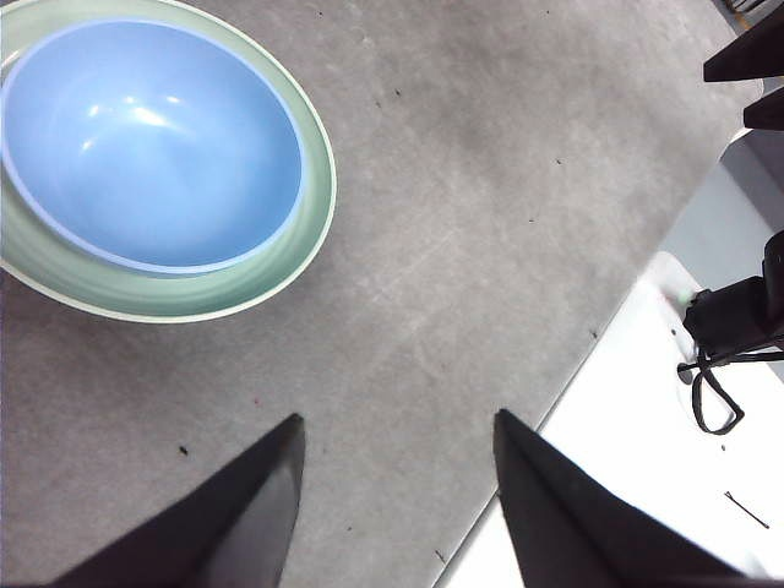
Aligning the TCP with the blue bowl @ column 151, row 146 requires a shift to the left.
Aligning the TCP with the green plate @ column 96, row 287 requires a shift to the left.
In the gripper's camera frame, the direction toward the blue bowl is up.
In the gripper's forward direction, the gap from the tips to the blue bowl measures 213 mm.
